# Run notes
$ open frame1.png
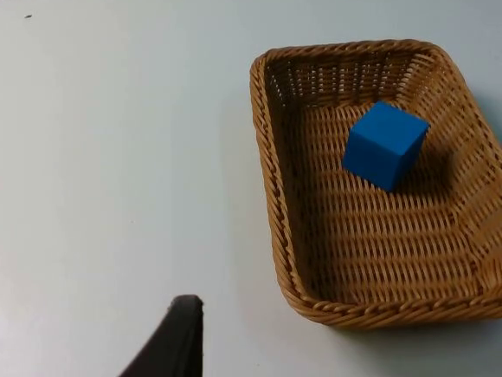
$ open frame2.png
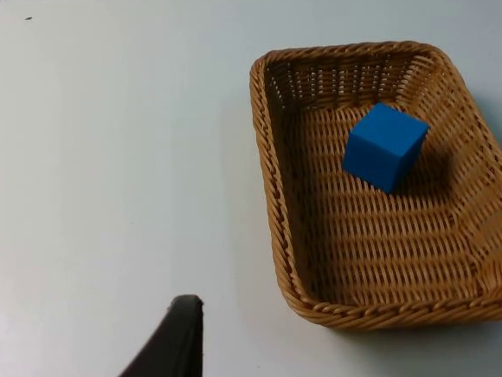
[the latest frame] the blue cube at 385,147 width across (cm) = 6.6
